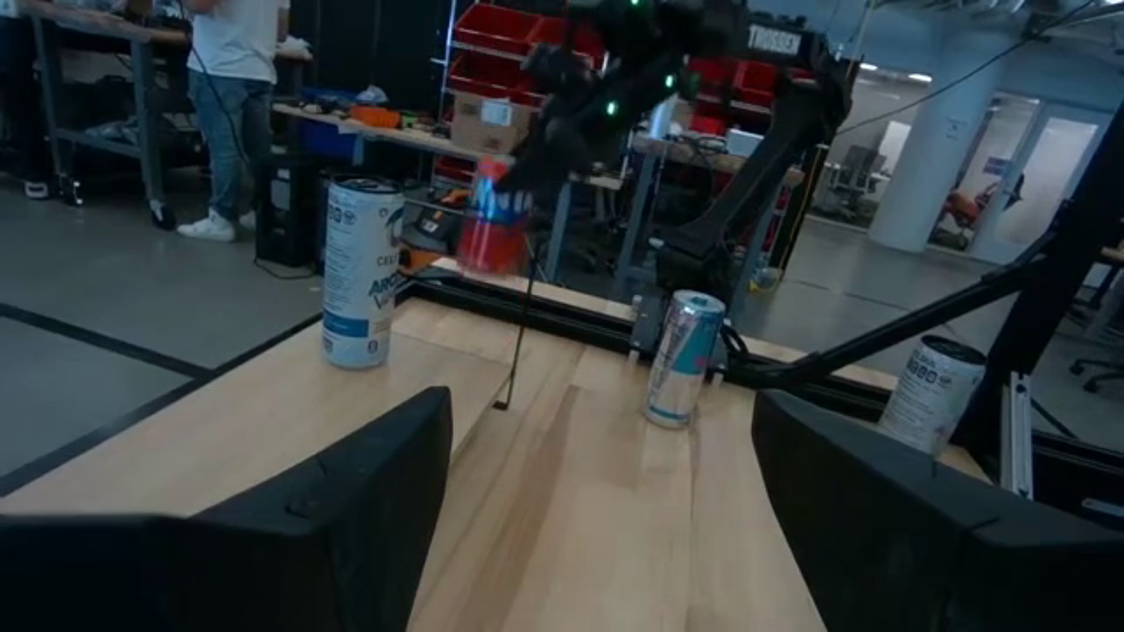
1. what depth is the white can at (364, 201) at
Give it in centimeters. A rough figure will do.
43 cm
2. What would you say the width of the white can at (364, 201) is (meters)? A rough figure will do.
0.06 m
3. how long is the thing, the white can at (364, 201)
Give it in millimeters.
157 mm
